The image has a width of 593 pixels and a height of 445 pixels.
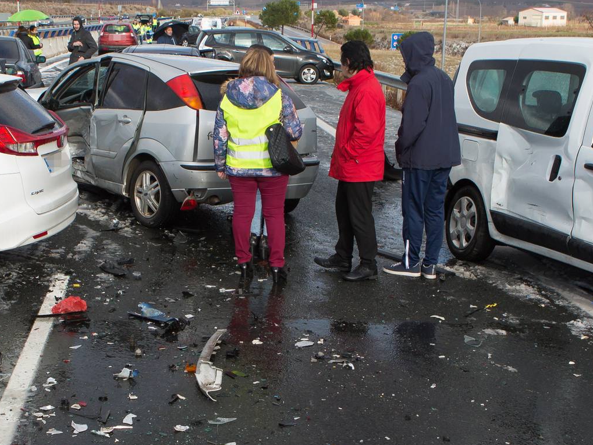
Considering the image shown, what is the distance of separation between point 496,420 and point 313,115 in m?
4.72

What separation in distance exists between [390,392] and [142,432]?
1.30m

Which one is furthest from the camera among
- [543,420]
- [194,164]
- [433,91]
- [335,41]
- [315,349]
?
[335,41]

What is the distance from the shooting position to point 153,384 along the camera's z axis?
4.64 meters

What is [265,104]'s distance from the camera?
21.2 feet

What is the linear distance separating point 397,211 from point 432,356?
451cm

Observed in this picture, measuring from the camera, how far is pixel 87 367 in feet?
15.8

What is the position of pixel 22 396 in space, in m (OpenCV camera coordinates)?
(-1.31, 0.83, 4.39)

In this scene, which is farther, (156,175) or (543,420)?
(156,175)

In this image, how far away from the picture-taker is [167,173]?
7.94m

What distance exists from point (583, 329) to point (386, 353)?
4.62ft

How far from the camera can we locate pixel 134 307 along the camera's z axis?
5935mm

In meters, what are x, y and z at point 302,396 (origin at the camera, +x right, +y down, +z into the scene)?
(0.03, 0.84, 4.56)

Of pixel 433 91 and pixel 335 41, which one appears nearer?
pixel 433 91

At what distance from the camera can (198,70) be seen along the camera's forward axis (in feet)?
26.9

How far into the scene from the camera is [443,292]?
665 cm

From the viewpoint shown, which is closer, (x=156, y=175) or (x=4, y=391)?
(x=4, y=391)

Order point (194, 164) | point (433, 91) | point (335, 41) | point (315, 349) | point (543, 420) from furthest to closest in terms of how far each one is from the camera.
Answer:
point (335, 41) > point (194, 164) > point (433, 91) > point (315, 349) > point (543, 420)

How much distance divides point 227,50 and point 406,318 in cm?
2328

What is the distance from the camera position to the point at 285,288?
6.58 meters

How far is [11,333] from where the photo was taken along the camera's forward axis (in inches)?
210

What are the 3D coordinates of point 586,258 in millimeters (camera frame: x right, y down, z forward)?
(1889, 234, 6273)

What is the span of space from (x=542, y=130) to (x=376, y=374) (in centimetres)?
265
